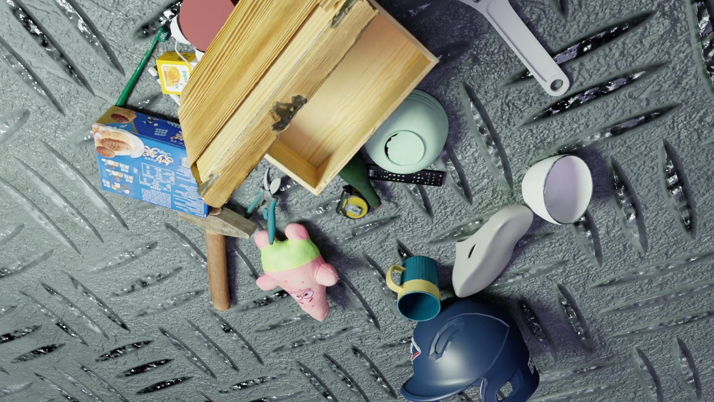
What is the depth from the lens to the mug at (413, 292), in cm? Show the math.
Opposite edges: (416, 255), (416, 321)
Physical size across the view ≈ 13.2 cm
Size in pixels = 321 - 255 = 66 px
Focal length ≈ 510 px
Distance = focal length · physical size / size in pixels = 510 · 13.2 / 66 = 102.0 cm
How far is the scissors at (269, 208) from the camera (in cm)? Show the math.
Opposite edges: (277, 178), (270, 244)
Physical size across the view ≈ 12.9 cm
Size in pixels = √((277 - 270)² + (244 - 178)²) = 66 px
Distance = focal length · physical size / size in pixels = 510 · 12.9 / 66 = 99.7 cm
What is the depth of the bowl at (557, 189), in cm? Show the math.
Opposite edges: (521, 189), (592, 189)
Physical size across the view ≈ 12.0 cm
Size in pixels = 592 - 521 = 71 px
Distance = focal length · physical size / size in pixels = 510 · 12.0 / 71 = 86.2 cm
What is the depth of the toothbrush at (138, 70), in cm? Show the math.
Opposite edges: (167, 27), (118, 106)
Physical size across the view ≈ 15.7 cm
Size in pixels = √((167 - 118)² + (106 - 27)²) = 93 px
Distance = focal length · physical size / size in pixels = 510 · 15.7 / 93 = 86.1 cm
